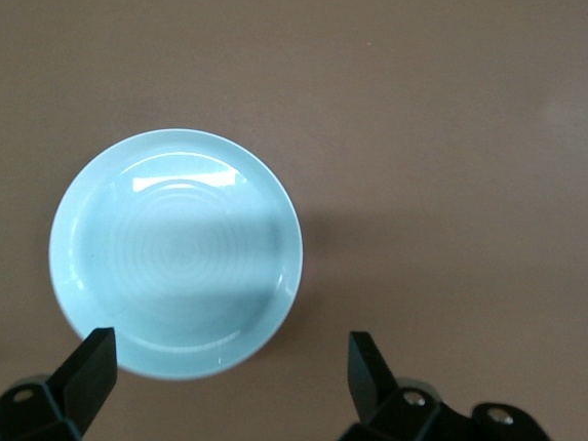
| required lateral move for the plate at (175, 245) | left |
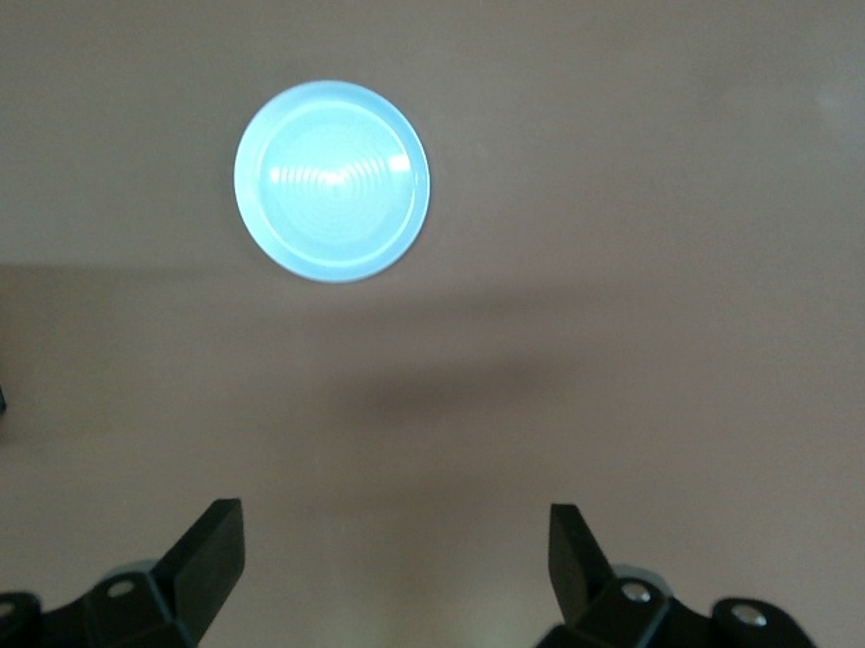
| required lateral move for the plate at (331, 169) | left |
